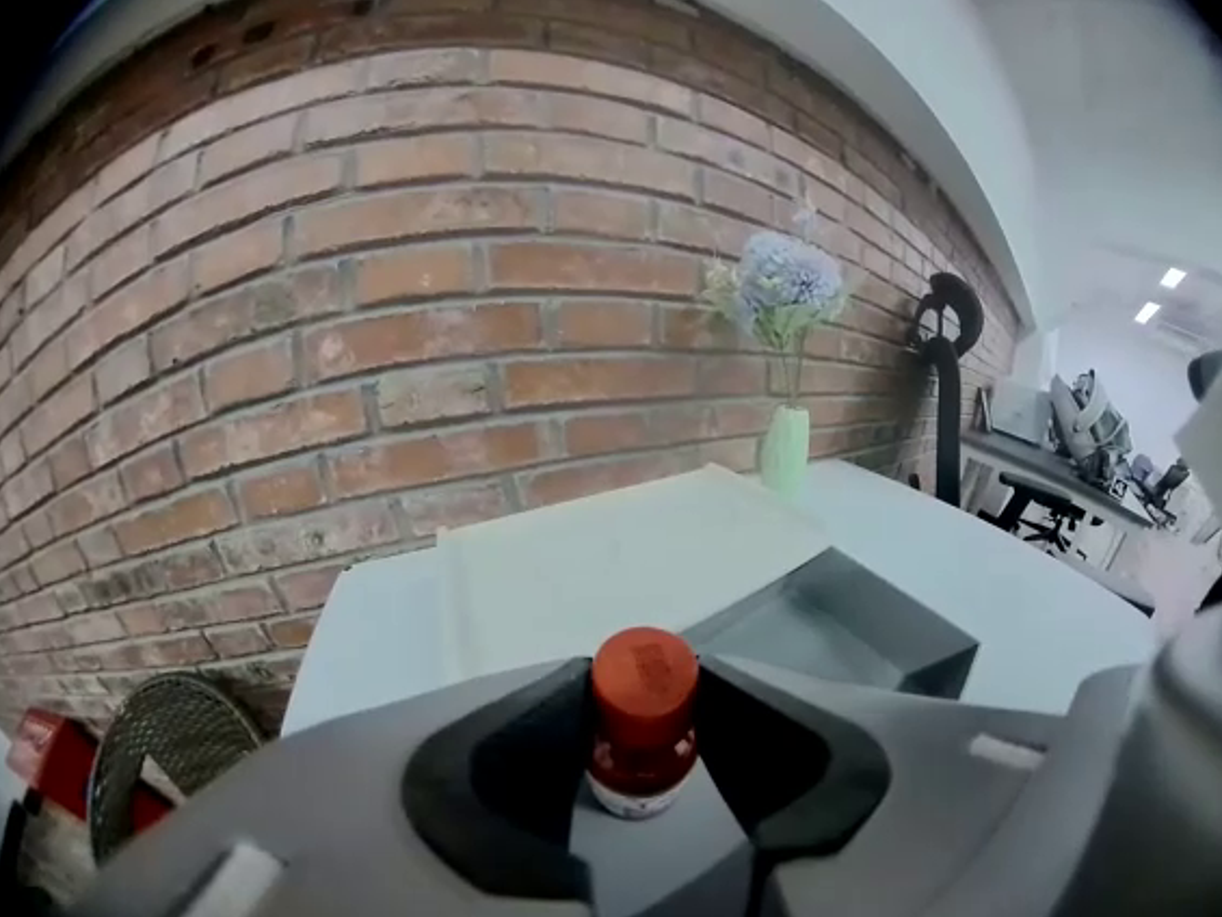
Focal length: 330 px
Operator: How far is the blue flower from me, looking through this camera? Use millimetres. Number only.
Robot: 237
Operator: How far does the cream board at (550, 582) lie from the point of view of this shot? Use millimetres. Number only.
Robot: 172
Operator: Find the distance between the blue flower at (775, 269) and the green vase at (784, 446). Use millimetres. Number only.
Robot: 203
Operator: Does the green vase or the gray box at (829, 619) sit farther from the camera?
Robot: green vase
